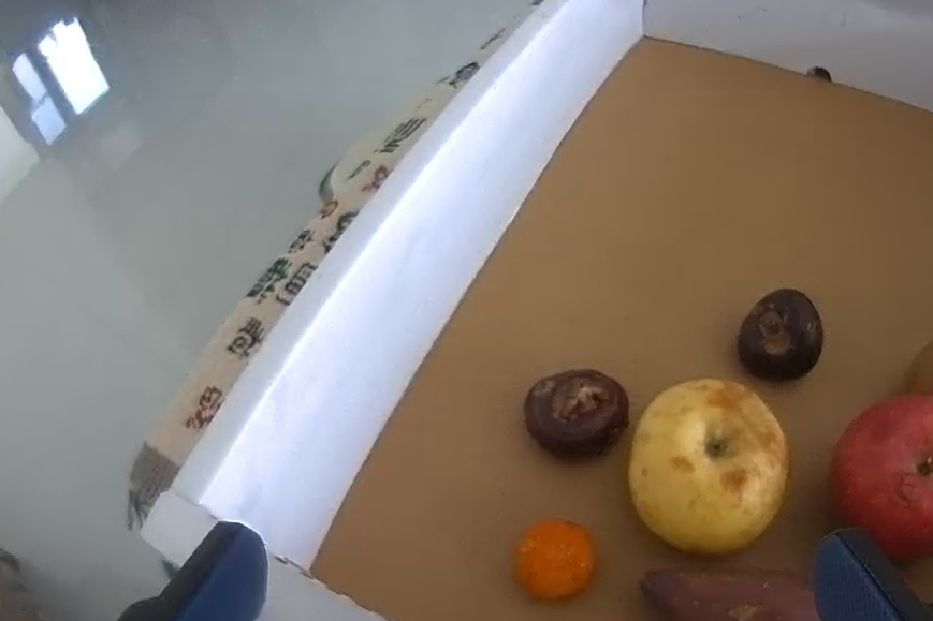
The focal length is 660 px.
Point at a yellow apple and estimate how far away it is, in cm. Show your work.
Pixel: (708, 466)
Edge pixels: (696, 552), (721, 380)
Size in pixels = √((721 − 696)² + (552 − 380)²) = 174 px
True size ≈ 6.6 cm
Distance = focal length × true size ÷ size in pixels = 660 × 6.6 ÷ 174 = 25.0 cm
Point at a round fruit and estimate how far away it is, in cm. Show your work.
Pixel: (780, 340)
Edge pixels: (780, 290), (780, 380)
Size in pixels = 380 − 290 = 90 px
True size ≈ 4.2 cm
Distance = focal length × true size ÷ size in pixels = 660 × 4.2 ÷ 90 = 30.8 cm
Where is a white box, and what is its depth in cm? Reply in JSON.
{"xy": [296, 427], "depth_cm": 23.1}
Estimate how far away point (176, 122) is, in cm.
150.4
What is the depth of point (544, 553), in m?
0.24
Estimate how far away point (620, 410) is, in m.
0.28
